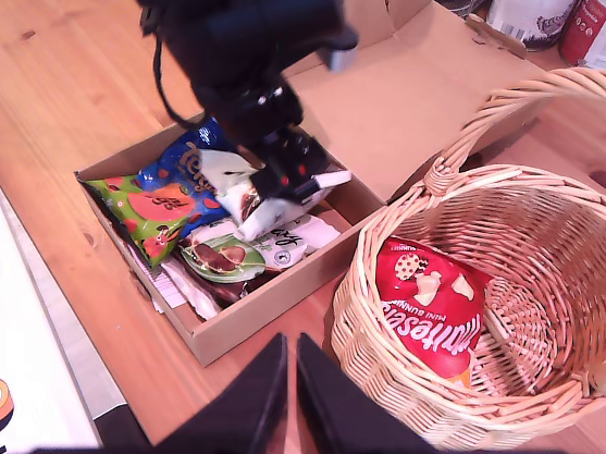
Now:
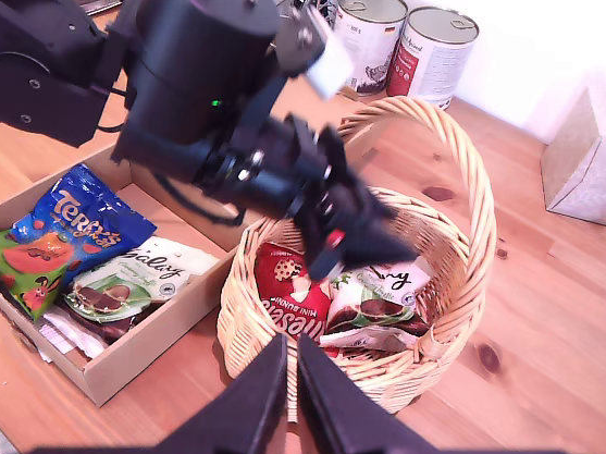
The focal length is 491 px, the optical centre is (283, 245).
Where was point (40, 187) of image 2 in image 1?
[168, 135]
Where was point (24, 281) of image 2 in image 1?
[146, 227]
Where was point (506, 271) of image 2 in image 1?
out of view
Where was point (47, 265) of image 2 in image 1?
[169, 214]
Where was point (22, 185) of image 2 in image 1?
[151, 129]
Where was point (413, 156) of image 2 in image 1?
[584, 130]
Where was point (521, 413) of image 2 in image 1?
out of view
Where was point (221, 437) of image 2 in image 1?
on the gripper
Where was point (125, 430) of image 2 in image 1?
hidden
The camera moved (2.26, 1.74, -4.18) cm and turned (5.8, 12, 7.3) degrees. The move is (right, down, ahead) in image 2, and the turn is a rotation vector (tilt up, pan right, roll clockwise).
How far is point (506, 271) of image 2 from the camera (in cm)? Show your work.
Same point in image 1: out of view, so can't triangulate
Estimated depth ~ 56.1 cm
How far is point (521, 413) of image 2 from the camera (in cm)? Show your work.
Same point in image 1: out of view, so can't triangulate
Estimated depth ~ 45.4 cm
